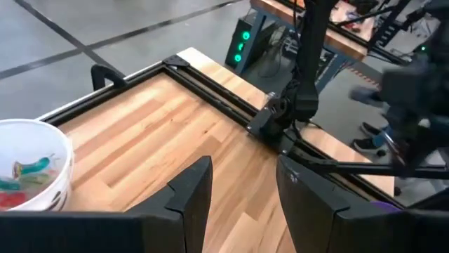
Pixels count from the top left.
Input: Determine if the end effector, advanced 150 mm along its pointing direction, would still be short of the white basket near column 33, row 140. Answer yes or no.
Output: Yes.
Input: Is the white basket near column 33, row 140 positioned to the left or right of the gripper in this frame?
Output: Left.
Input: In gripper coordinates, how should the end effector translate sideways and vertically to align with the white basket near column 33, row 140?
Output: 304 mm left; 78 mm down.
